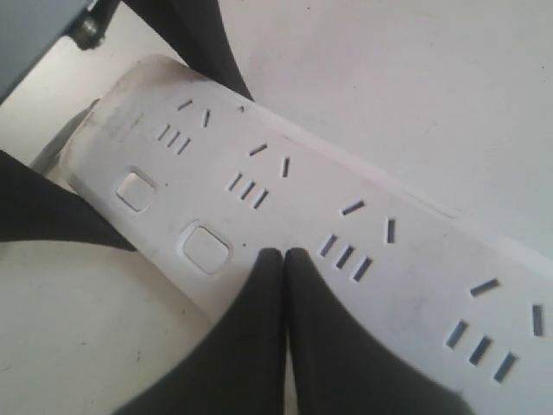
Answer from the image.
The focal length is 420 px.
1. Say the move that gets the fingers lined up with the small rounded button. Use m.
In the plane at right angles to the fingers, the tool must move to align with the small rounded button by 0.021 m to the left and 0.008 m up.
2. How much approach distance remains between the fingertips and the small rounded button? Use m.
In the pointing direction, the distance still to close between the jaws and the small rounded button is 0.014 m.
